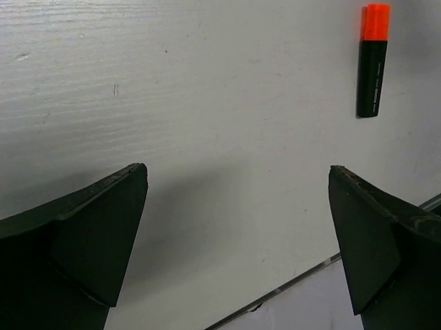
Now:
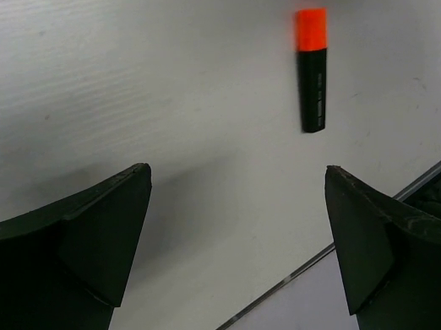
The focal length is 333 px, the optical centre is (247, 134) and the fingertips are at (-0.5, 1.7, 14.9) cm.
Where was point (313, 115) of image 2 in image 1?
[369, 101]
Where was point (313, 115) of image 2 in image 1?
[370, 101]
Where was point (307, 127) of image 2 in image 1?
[363, 113]
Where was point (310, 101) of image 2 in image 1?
[368, 88]
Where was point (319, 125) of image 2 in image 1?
[373, 111]
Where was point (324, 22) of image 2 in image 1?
[387, 17]
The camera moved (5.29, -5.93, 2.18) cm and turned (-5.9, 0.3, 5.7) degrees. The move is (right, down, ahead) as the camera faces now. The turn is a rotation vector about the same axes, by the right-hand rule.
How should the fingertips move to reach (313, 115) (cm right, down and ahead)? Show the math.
Match in image 1: (369, 101)
Lens distortion: small
With the camera's turn undone = (369, 101) rotated by (5.9, -0.3, -5.7) degrees = (363, 54)
Shift in y = 54 - 115 = -61 px
Pixels from centre = 54 - 134 = -80 px
Depth = (focal length × move down - pixels from centre × move ahead) / shift = (333 × (-5.93) - (-80) × 2.18) / (-61) = (-1974.69 - (-174.4)) / (-61) = -1800.29 / (-61) = 29.5 cm
Right of the camera = (x - centre x) × depth / focal length = (313 - 247) × 29.5 / 333 = 5.8 cm
Down from the camera = (y - centre y) × depth / focal length = (115 - 134) × 29.5 / 333 = -1.7 cm
Offset = (right, down, depth) - fingertips = (5.8, -1.7, 29.5) - (-0.5, 1.7, 14.9) = (6.3, -3.4, 14.6) cm
Between the fingers? no
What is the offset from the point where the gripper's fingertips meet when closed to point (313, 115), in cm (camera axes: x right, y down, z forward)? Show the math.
Match in image 1: (370, 101)
Lens distortion: small
With the camera's turn undone = (370, 101) rotated by (5.9, -0.3, -5.7) degrees = (365, 54)
Shift in y = 54 - 115 = -61 px
Pixels from centre = 54 - 134 = -80 px
Depth = (focal length × move down - pixels from centre × move ahead) / shift = (333 × (-5.93) - (-80) × 2.18) / (-61) = (-1974.69 - (-174.4)) / (-61) = -1800.29 / (-61) = 29.5 cm
Right of the camera = (x - centre x) × depth / focal length = (313 - 247) × 29.5 / 333 = 5.8 cm
Down from the camera = (y - centre y) × depth / focal length = (115 - 134) × 29.5 / 333 = -1.7 cm
Offset = (right, down, depth) - fingertips = (5.8, -1.7, 29.5) - (-0.5, 1.7, 14.9) = (6.3, -3.4, 14.6) cm
Between the fingers? no
